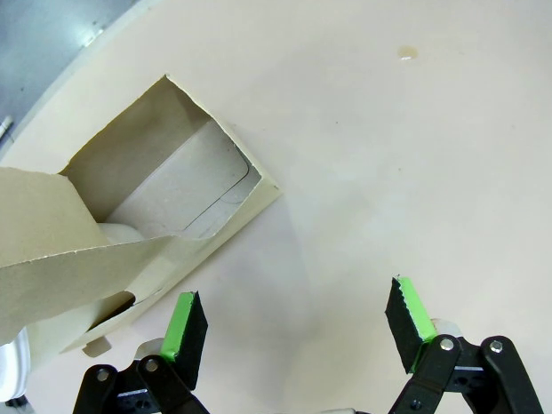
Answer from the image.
How far off is the brown cardboard carrier at [162, 187] from whoever took this picture? 258 mm
Estimate the camera's range to the point at [361, 209]. 234 mm
Say the depth of the point at [378, 123]. 236 mm
Camera distance of the point at [388, 170]? 233 mm
Measure the straight-line distance from the brown cardboard carrier at [162, 187] to the point at [273, 215]. 97 mm
Which has the larger distance to the camera, the point at [18, 287] or the point at [273, 215]? the point at [273, 215]
Is distance camera to the point at [332, 290] smaller than 500 mm? yes
Need depth of the point at [463, 312] from the camera. 215 mm
